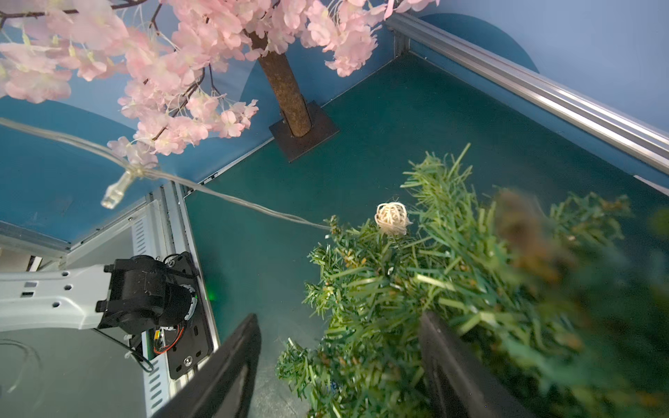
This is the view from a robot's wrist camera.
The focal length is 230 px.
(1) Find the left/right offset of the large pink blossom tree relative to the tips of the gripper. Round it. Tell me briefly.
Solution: Estimate: 9 inches to the left.
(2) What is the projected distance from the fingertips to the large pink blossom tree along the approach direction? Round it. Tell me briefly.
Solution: 7 inches ahead.
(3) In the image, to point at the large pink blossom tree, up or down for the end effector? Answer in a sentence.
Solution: The answer is up.
